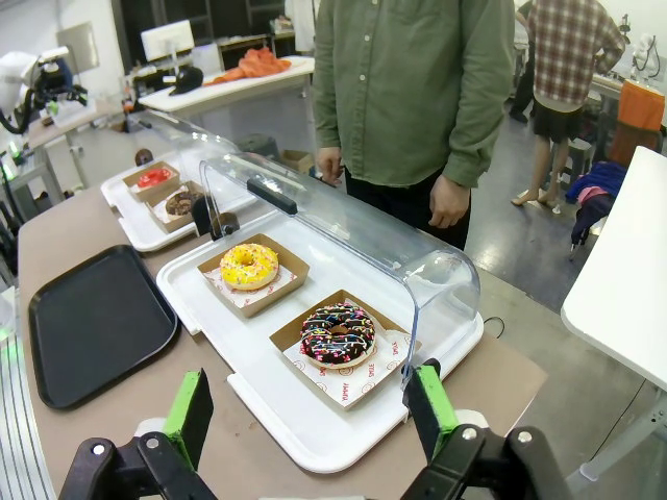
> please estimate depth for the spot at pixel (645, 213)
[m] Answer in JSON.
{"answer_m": 0.689}
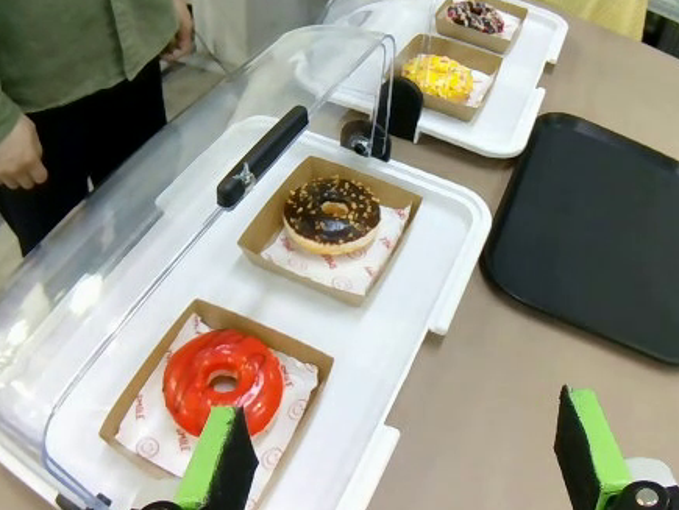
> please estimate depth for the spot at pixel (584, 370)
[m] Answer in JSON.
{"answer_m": 0.477}
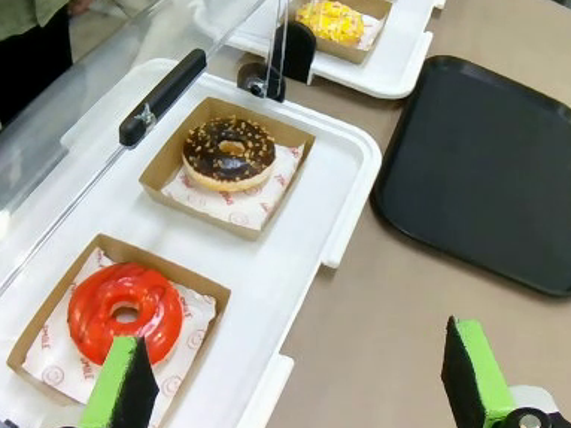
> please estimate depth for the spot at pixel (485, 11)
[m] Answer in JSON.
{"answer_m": 0.857}
